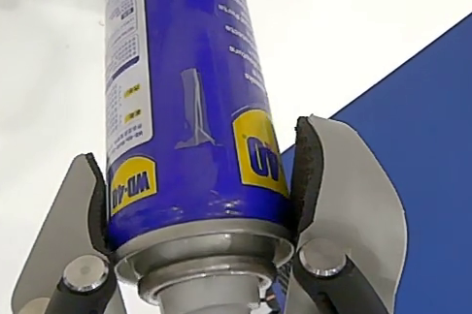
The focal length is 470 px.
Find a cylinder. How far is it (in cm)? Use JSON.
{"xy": [197, 178], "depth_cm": 10.0}
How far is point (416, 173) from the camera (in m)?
0.603
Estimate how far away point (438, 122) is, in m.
0.611
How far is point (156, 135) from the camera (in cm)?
10.4
